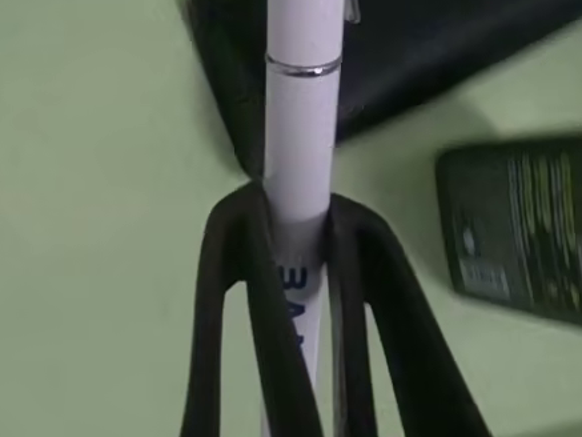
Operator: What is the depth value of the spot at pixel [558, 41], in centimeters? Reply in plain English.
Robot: The spot at pixel [558, 41] sits 36.5 centimeters from the camera.
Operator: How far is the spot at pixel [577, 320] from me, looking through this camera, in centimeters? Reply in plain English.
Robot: The depth of the spot at pixel [577, 320] is 27.9 centimeters.
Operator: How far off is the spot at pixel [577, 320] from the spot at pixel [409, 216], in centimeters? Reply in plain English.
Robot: The estimated distance from the spot at pixel [577, 320] to the spot at pixel [409, 216] is 8.7 centimeters.
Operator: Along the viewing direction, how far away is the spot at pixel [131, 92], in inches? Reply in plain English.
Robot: From the lens, the spot at pixel [131, 92] is about 12.2 inches away.
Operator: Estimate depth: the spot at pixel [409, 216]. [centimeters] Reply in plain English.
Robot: The spot at pixel [409, 216] is at a depth of 34.6 centimeters.
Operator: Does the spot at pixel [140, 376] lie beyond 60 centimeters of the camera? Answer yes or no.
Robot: No.
